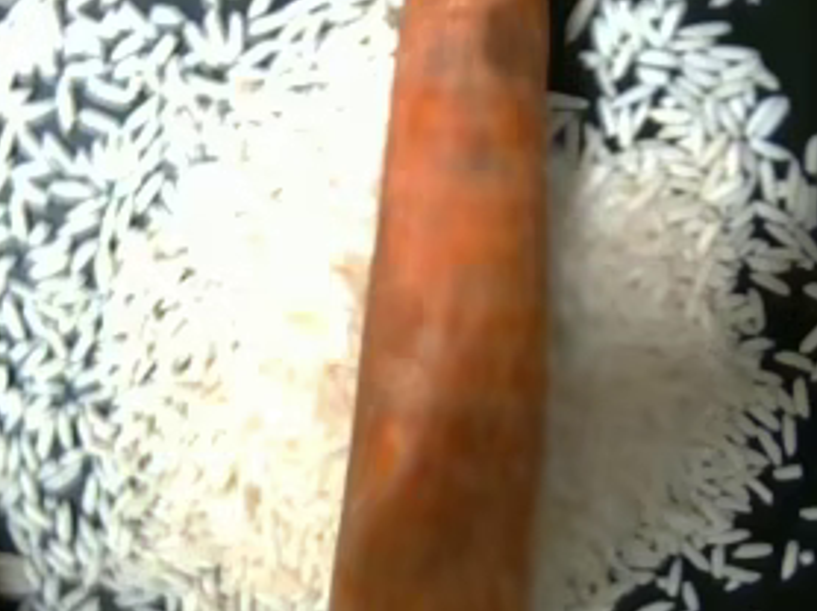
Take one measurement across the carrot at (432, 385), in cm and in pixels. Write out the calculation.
Physical size ≈ 2.5 cm
Endpoints: (360, 381), (544, 393)
Apparent size = √((544 − 360)² + (393 − 381)²) = 184 px
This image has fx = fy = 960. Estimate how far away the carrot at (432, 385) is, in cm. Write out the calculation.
Distance from the camera = focal length × physical size ÷ apparent size = 960 × 2.5 ÷ 184 = 13.0 cm
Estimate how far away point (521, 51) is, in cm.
11.9
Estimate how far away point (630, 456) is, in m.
0.150
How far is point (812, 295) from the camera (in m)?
0.145
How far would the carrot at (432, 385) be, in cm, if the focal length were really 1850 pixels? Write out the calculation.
Distance from the camera = focal length × physical size ÷ apparent size = 1850 × 2.5 ÷ 184 = 25.1 cm
